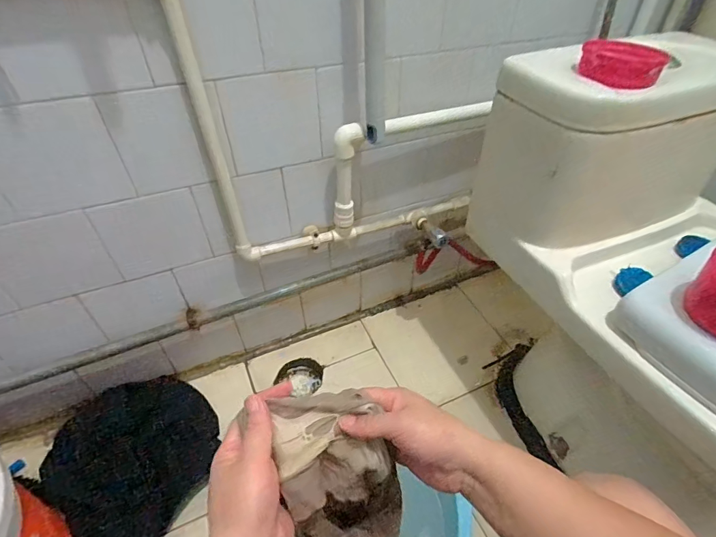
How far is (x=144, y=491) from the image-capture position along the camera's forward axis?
0.70 metres

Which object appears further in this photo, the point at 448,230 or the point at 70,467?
the point at 448,230

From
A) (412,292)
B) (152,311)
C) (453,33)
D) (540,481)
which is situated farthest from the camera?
(412,292)

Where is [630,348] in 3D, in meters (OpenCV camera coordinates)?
(0.330, 0.098, 0.462)

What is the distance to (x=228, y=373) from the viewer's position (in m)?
0.91

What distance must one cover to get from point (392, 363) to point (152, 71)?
27.84 inches

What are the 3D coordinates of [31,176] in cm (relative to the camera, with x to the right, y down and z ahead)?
(-43.5, -12.2, 56.3)

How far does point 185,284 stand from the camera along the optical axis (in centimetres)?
77.1

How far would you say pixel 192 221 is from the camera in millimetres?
696

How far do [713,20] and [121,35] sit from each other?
1.10 metres

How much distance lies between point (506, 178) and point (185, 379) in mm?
766

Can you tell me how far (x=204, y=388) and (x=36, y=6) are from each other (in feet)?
2.23

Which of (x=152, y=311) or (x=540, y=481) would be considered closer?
(x=540, y=481)

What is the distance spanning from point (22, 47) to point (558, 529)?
2.349ft

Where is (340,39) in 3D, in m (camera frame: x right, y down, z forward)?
(-0.024, -0.341, 0.609)

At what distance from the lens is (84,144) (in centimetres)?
56.9

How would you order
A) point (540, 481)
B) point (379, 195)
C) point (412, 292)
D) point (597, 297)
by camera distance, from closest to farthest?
point (540, 481), point (597, 297), point (379, 195), point (412, 292)

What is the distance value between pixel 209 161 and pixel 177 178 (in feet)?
0.20

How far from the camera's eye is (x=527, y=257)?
576 mm

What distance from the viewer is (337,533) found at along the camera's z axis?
0.39m

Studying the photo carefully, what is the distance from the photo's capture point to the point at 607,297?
530mm

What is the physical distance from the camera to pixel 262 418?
31.6 cm

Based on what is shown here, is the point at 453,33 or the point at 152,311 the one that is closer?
the point at 453,33
